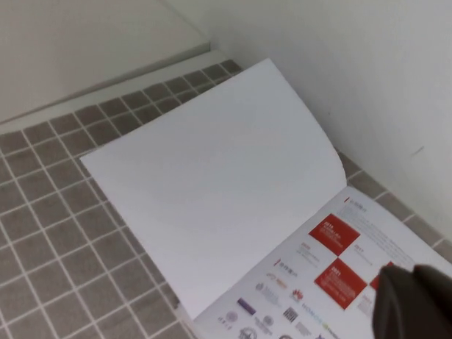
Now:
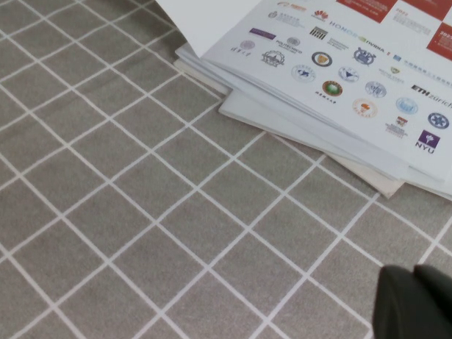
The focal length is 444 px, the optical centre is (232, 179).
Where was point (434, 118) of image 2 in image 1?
out of view
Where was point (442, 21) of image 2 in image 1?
out of view
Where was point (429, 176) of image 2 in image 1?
out of view
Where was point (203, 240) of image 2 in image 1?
out of view
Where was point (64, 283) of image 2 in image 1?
out of view
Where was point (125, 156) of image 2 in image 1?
out of view
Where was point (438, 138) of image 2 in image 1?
out of view
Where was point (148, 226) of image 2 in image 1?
out of view
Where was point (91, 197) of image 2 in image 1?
out of view
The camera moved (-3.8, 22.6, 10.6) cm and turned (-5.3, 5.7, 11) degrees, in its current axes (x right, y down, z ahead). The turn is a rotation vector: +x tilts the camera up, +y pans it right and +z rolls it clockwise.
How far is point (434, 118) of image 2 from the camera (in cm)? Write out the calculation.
Match in image 1: out of view, so can't triangulate
Depth ≈ 28.9 cm
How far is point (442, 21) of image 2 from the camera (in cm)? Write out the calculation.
Match in image 1: out of view, so can't triangulate
Depth ≈ 34.4 cm
